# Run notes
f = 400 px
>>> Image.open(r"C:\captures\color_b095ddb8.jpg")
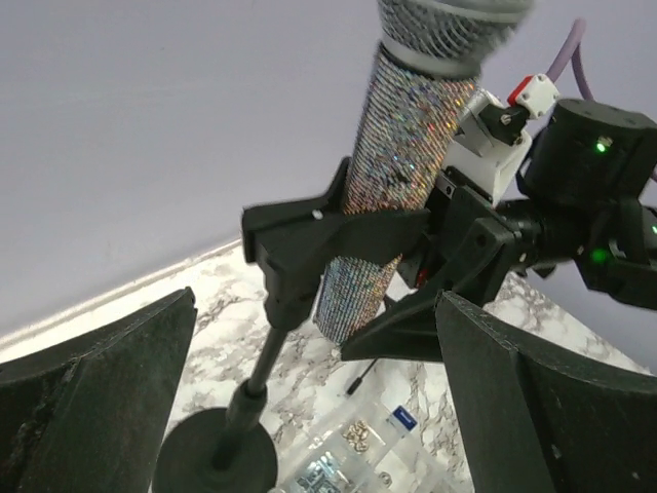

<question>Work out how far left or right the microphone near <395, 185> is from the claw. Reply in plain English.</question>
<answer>About 3.5 cm right.</answer>
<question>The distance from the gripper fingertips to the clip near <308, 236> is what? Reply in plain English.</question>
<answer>3.8 cm away.</answer>
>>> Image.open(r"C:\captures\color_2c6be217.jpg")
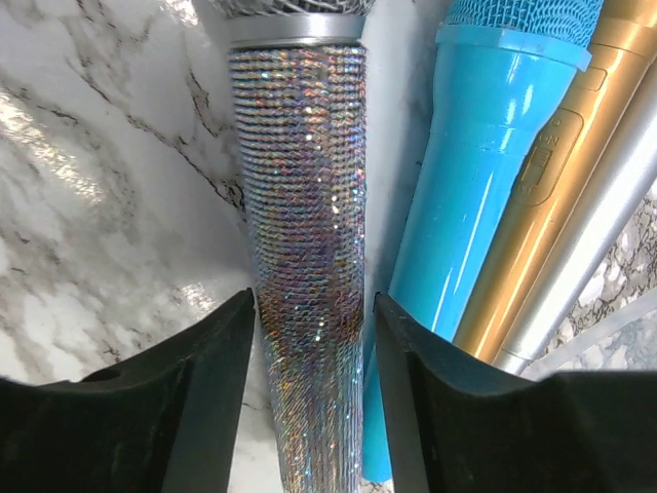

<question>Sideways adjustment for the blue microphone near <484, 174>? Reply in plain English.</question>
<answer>Maybe 5.9 cm right.</answer>
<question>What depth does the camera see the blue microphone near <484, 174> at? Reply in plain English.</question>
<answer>The depth is 13.7 cm.</answer>
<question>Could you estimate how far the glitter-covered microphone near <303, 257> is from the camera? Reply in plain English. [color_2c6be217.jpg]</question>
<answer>12.7 cm from the camera.</answer>
